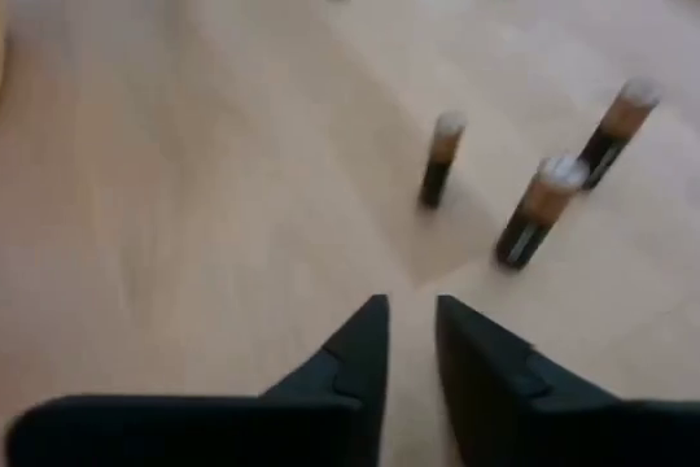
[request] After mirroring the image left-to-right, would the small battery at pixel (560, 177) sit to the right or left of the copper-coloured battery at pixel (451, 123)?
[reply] left
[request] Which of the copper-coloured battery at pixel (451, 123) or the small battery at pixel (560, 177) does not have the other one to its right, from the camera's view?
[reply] the small battery
